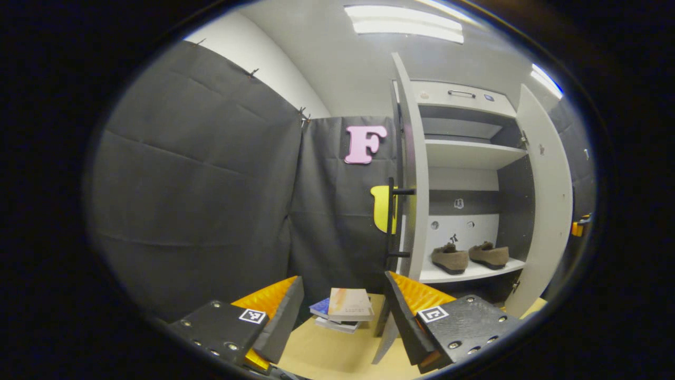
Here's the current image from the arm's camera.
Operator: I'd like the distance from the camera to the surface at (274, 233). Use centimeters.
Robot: approx. 99.9 centimeters
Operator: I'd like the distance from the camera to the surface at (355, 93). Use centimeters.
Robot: approx. 264.1 centimeters
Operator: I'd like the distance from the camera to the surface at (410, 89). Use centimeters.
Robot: approx. 22.3 centimeters
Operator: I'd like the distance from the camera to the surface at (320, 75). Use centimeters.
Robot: approx. 222.3 centimeters
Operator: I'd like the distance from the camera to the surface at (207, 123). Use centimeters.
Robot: approx. 57.6 centimeters
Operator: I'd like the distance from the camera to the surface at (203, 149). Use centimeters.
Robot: approx. 58.4 centimeters
